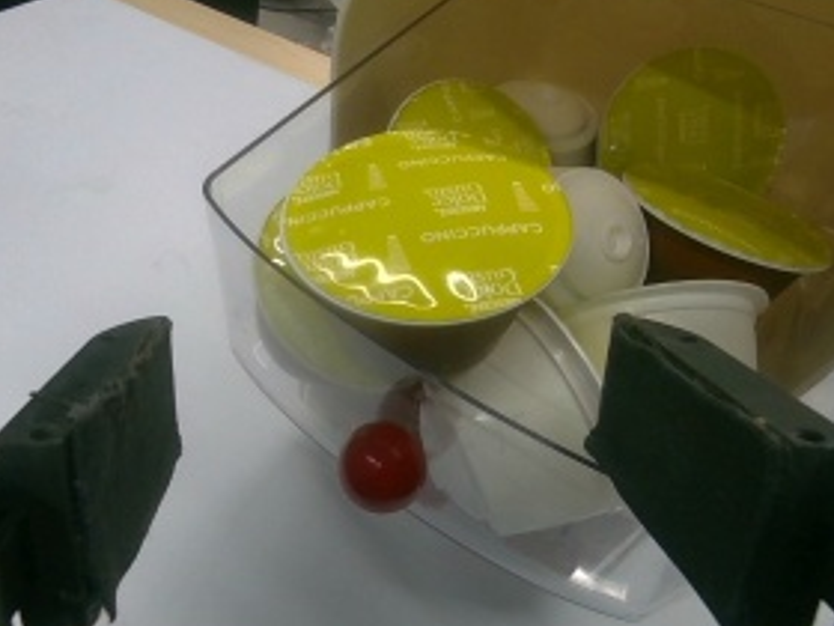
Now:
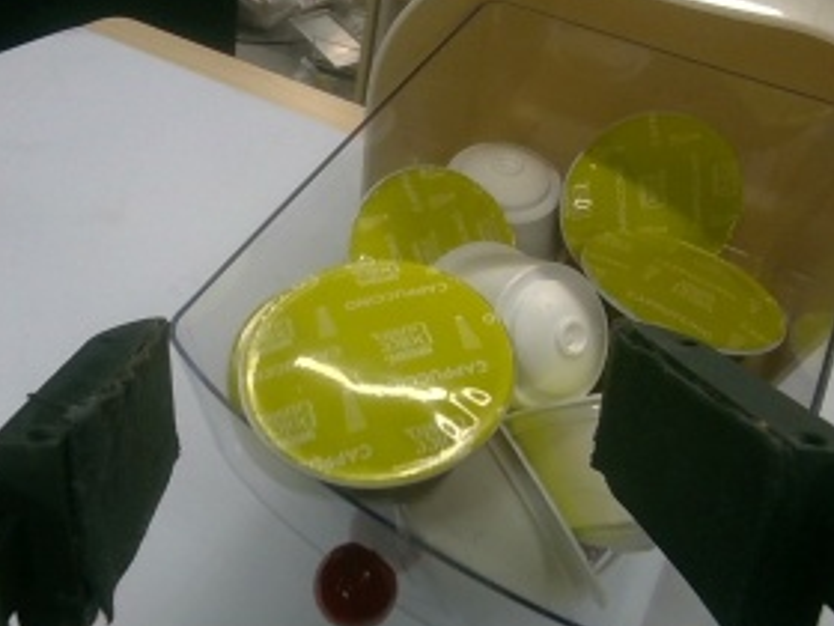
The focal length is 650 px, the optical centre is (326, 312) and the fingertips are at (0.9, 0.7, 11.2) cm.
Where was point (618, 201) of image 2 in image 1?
[657, 134]
